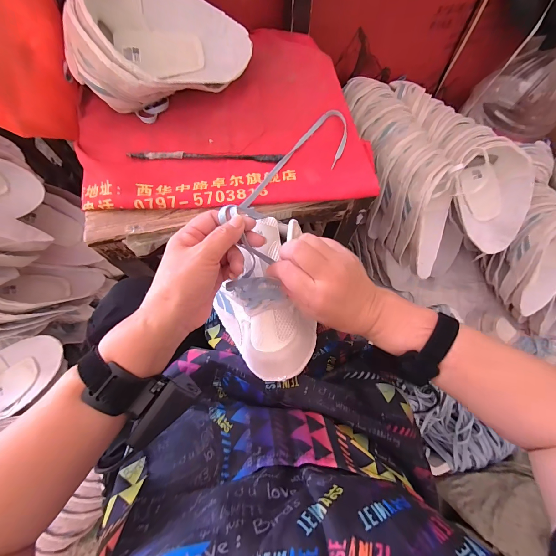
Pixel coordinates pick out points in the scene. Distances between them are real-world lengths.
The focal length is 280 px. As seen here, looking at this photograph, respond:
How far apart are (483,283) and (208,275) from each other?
88.4cm

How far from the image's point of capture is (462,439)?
58.4 cm

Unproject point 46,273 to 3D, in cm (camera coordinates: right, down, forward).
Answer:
(-52.3, -1.0, 63.1)

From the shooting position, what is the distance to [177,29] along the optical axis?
43.7cm

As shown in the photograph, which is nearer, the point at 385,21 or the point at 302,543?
the point at 302,543

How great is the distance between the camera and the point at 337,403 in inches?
12.64

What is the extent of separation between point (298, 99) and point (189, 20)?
0.20 meters

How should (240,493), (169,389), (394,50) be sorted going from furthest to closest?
(394,50)
(169,389)
(240,493)

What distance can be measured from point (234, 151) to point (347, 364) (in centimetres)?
35.8

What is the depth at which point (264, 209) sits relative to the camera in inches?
15.83

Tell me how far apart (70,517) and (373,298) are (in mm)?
748

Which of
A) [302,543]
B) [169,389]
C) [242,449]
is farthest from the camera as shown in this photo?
[242,449]

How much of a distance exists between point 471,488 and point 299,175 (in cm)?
68.9

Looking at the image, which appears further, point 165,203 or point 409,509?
point 165,203

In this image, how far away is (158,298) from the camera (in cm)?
24.5

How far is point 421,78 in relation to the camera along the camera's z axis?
0.72m

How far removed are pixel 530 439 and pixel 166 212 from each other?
475mm

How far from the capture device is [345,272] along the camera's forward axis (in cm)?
27.5

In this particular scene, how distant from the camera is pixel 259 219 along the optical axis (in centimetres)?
37.4

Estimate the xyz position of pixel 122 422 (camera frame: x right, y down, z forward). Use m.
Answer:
(-0.142, 0.133, 0.257)

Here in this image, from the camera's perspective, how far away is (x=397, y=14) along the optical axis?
0.58 m

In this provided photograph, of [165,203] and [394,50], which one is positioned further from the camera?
[394,50]

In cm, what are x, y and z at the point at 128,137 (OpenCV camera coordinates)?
(-22.9, -21.5, 42.8)
